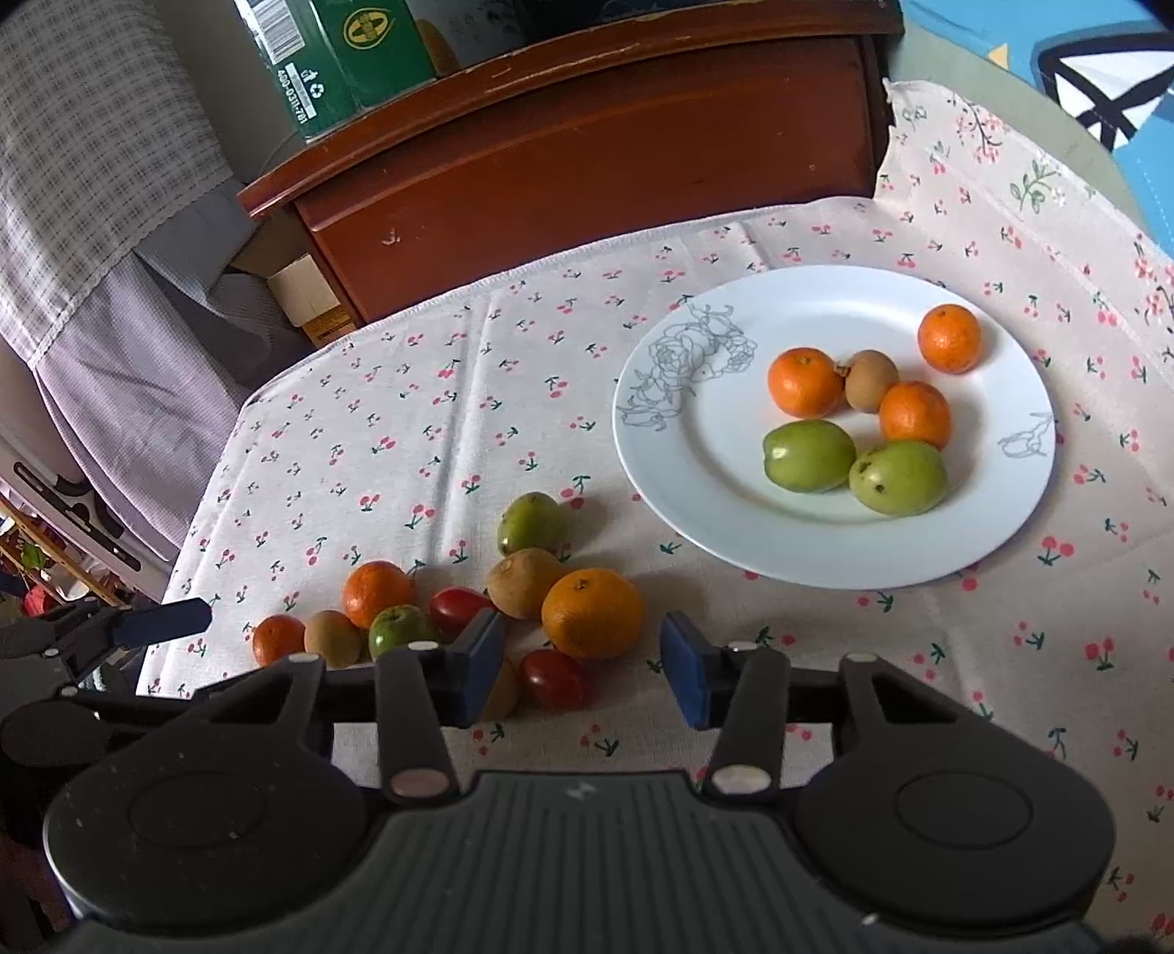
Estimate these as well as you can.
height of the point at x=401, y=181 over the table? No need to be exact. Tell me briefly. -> The point at x=401, y=181 is 4 inches above the table.
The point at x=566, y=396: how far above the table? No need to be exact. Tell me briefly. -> The point at x=566, y=396 is 0 inches above the table.
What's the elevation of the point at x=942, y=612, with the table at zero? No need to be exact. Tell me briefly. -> The point at x=942, y=612 is 0 inches above the table.
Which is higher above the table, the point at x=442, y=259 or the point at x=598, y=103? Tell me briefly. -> Of the point at x=442, y=259 and the point at x=598, y=103, the point at x=598, y=103 is higher.
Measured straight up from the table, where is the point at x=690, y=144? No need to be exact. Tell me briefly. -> The point at x=690, y=144 is 3 inches above the table.
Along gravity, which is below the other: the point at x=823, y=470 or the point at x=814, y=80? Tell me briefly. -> Of the point at x=823, y=470 and the point at x=814, y=80, the point at x=823, y=470 is lower.
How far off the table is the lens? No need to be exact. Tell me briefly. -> The lens's height over the table is 7 inches.
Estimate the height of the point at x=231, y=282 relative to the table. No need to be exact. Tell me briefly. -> Measured up from the table, the point at x=231, y=282 is at 3 inches.
